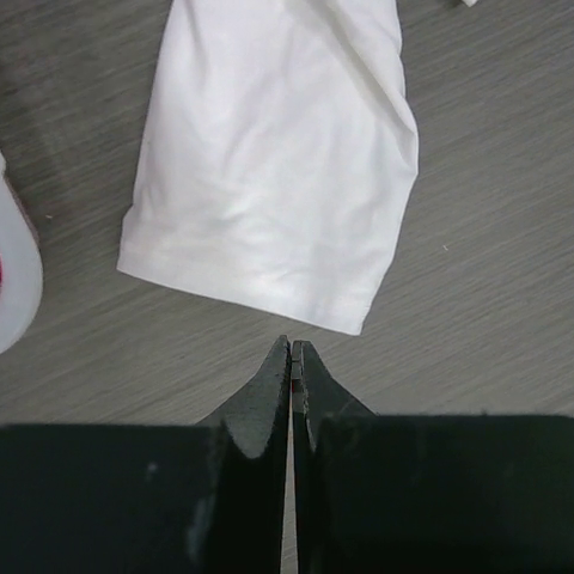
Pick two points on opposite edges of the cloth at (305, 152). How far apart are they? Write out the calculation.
Physical span ≈ 15.6 cm
Opposite edges: (147, 118), (415, 176)
Apparent span = √((415 − 147)² + (176 − 118)²) = 274 px
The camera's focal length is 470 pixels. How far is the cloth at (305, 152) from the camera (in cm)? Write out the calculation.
Depth = focal length × physical span ÷ apparent span = 470 × 15.6 ÷ 274 = 26.8 cm
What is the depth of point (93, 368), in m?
0.290
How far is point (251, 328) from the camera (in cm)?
29.8
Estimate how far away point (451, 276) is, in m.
0.309
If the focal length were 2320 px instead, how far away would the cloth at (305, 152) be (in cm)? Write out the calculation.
Depth = focal length × physical span ÷ apparent span = 2320 × 15.6 ÷ 274 = 132.1 cm
